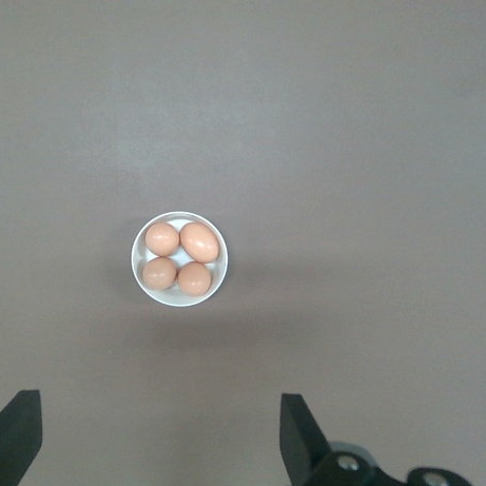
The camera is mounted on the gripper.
### The round white bowl at pixel [142, 276], left of the hand or right of it?
Easy: left.

### I'd like the distance from the camera to the round white bowl at pixel [142, 276].
Approximately 512 millimeters.

